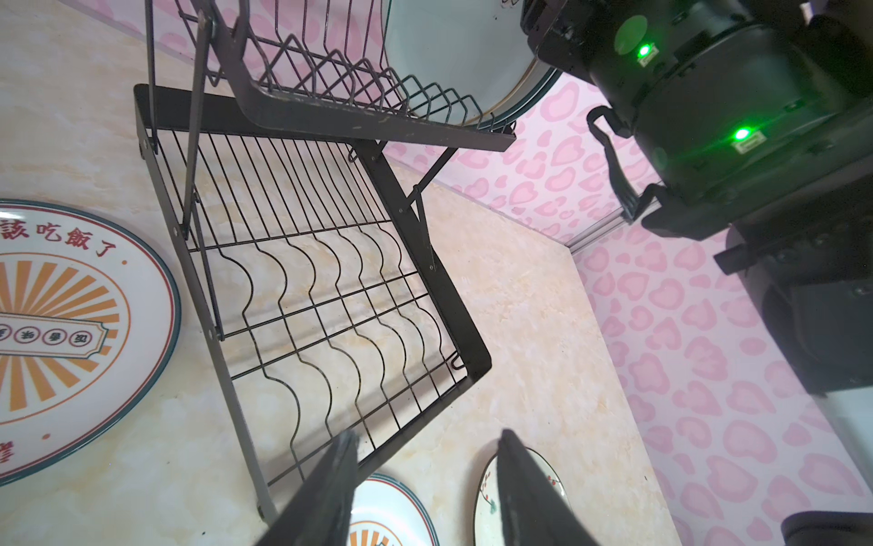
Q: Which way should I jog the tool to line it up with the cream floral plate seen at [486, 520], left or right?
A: Right.
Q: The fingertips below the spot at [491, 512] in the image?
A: No.
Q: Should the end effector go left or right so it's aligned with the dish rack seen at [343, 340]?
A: Left.
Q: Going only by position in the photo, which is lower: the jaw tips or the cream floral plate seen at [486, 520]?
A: The cream floral plate seen at [486, 520].
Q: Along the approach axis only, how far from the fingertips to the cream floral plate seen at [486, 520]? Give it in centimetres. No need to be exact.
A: 14 centimetres.
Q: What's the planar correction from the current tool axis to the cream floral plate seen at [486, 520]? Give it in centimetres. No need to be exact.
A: 7 centimetres to the right, 34 centimetres down.
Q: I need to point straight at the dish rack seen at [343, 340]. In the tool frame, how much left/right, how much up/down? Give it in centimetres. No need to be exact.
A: 10 centimetres to the left, 15 centimetres down.
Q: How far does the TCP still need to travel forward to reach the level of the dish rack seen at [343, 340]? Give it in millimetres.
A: 230 millimetres.
